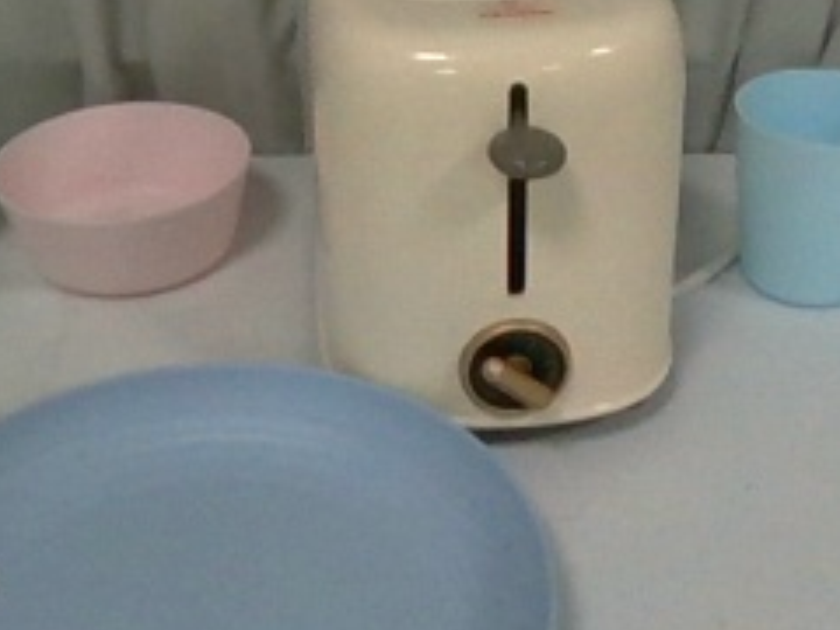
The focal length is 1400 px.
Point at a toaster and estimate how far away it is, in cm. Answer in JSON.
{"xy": [495, 120], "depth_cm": 44.7}
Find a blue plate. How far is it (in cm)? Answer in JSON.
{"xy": [271, 603], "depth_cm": 44.4}
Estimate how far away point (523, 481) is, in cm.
50.4
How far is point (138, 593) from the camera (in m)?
0.449
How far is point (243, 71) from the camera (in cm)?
68.3
